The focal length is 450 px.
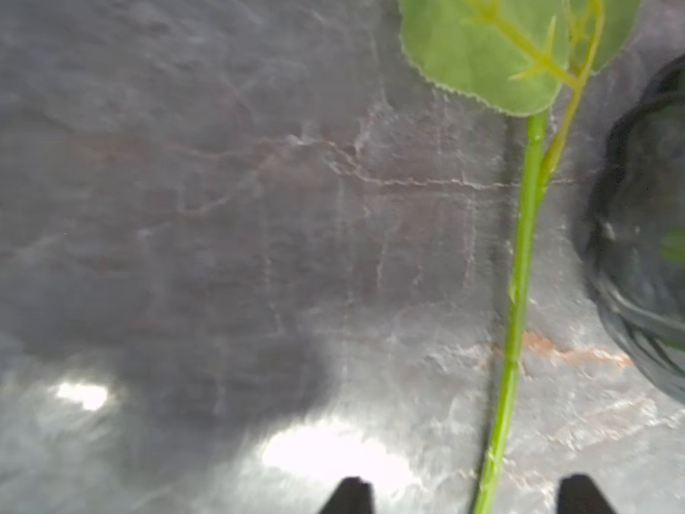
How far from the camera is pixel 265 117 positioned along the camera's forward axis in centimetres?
9.8

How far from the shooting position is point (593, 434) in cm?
14.1

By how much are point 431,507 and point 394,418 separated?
32mm

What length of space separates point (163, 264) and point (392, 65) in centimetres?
6.1

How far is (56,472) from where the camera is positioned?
10.7 centimetres

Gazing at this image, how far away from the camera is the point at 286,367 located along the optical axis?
111mm

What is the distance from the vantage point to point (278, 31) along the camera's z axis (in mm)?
94

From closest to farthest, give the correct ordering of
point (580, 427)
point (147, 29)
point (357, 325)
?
point (147, 29)
point (357, 325)
point (580, 427)

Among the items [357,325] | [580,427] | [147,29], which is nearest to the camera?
[147,29]

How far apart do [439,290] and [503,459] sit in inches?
2.32

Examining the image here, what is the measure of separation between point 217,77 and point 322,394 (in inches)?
2.73

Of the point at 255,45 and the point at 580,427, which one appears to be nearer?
the point at 255,45

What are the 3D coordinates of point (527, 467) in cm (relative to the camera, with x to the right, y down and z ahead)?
(5.9, 6.4, 13.7)

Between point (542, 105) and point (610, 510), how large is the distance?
0.079m

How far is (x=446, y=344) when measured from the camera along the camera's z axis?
0.120 metres

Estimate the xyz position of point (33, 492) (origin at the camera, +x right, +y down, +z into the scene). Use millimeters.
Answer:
(-57, 42, 107)

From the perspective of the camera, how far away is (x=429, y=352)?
11.9 cm

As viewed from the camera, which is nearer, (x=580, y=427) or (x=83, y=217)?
(x=83, y=217)

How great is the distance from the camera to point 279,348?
0.110 meters

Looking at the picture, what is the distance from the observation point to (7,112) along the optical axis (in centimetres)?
9.0

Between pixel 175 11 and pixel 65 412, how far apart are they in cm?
7.4

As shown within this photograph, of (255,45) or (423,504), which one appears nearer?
(255,45)

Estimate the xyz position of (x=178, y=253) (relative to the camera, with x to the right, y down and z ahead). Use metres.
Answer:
(-0.031, -0.001, 0.101)
